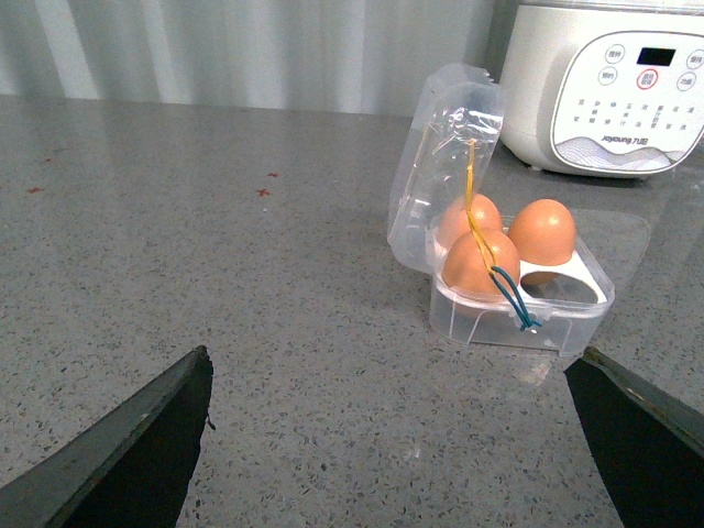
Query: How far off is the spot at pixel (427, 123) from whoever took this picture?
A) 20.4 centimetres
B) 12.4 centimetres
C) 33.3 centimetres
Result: A
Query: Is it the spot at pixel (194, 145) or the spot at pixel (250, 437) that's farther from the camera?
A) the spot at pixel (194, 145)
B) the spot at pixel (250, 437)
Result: A
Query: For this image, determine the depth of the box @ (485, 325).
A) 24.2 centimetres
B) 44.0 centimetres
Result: A
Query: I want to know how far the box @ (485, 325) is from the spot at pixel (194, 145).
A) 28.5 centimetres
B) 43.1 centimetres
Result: B
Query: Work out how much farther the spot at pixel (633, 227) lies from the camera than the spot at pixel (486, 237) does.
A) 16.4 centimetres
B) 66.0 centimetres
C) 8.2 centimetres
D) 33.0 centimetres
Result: A
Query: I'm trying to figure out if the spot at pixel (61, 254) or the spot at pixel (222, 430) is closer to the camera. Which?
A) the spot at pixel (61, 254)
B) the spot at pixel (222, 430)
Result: B
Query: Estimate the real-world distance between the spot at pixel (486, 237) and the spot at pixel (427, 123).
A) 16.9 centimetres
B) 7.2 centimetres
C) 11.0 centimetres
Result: B
